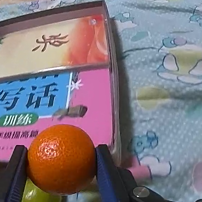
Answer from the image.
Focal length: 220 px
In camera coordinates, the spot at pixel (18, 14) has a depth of 43.8 cm.
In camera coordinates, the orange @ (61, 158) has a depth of 10.2 cm.
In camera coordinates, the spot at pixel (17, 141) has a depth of 20.7 cm.
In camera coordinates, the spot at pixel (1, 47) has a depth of 33.6 cm.
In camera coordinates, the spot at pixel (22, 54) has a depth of 30.6 cm.
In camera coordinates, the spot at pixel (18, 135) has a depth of 21.3 cm.
